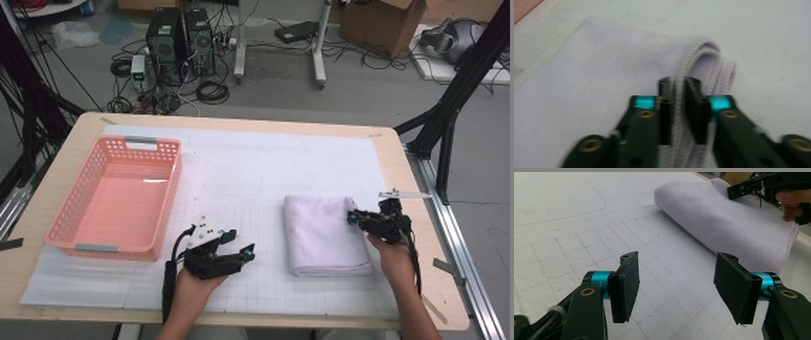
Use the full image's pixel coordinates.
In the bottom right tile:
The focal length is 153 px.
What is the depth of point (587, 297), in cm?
6.2
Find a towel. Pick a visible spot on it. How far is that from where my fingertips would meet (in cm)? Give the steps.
Where the fingertips would meet: pixel (675, 266), depth ≈ 11.4 cm
Towel: pixel (730, 221), depth ≈ 19.5 cm
Ahead = object depth − fingertip depth = 19.5 − 11.4 = 8.1 cm
Right of the fingertips ≈ 7.8 cm
Down from the fingertips ≈ -5.2 cm
Straight-line distance = √(ahead² + right² + down²) = √(8.1² + 7.8² + (-5.2)²) = 12.4 cm
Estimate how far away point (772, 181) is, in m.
0.24
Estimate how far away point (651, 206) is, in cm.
25.1
